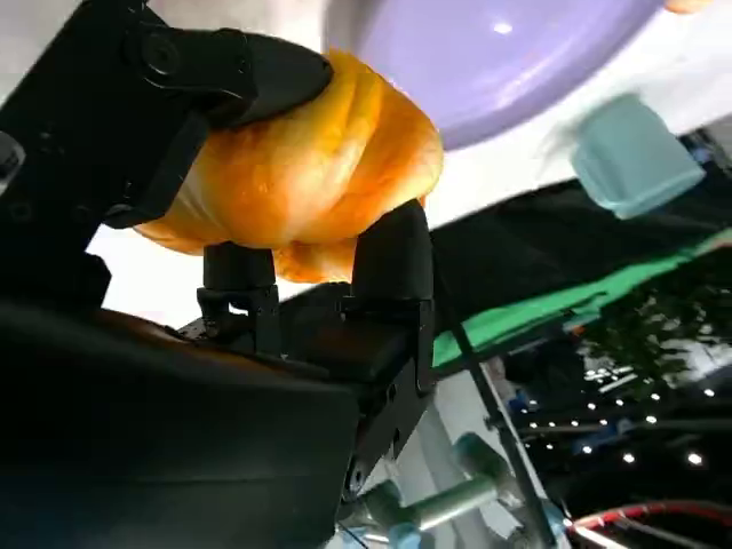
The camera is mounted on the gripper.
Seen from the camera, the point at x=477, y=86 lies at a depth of 29 centimetres.
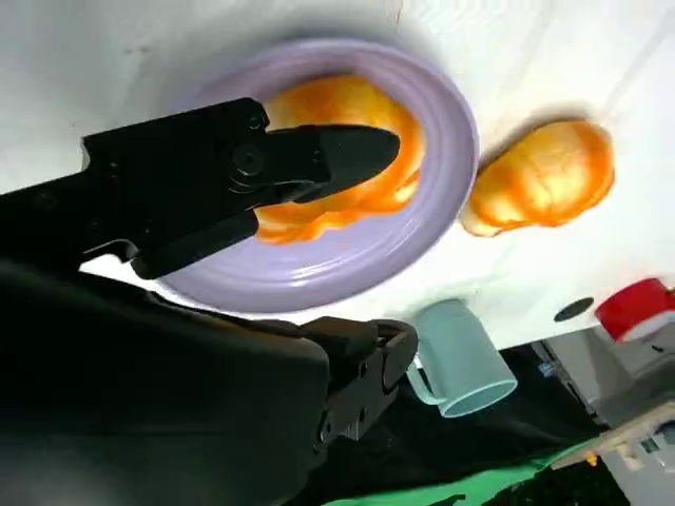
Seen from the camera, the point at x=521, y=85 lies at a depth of 24 centimetres.
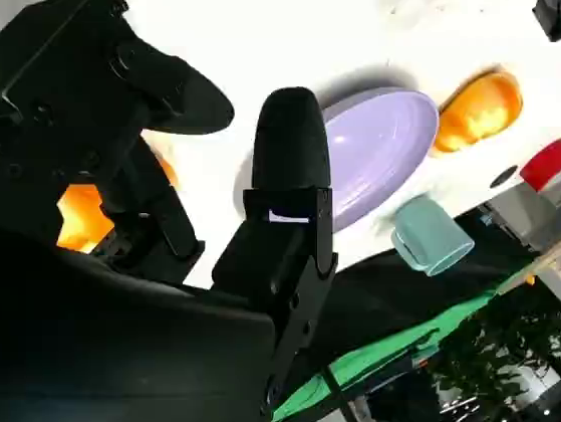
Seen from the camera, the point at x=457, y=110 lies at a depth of 38 centimetres.
